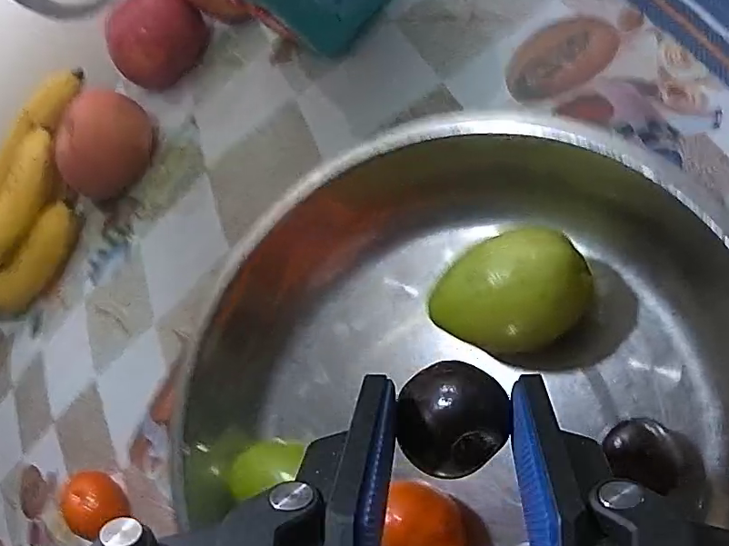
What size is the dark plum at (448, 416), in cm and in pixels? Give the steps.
True size ≈ 2.6 cm
Endpoints: (410, 378), (491, 459)
Size in pixels = √((491 − 410)² + (459 − 378)²) = 115 px
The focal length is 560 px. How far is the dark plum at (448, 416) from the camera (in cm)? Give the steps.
Depth = focal length × true size ÷ size in pixels = 560 × 2.6 ÷ 115 = 12.7 cm
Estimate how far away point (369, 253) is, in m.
0.23
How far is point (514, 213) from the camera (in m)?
0.20
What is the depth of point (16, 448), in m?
0.32
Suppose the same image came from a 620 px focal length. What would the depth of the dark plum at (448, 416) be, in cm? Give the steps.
Depth = focal length × true size ÷ size in pixels = 620 × 2.6 ÷ 115 = 14.0 cm
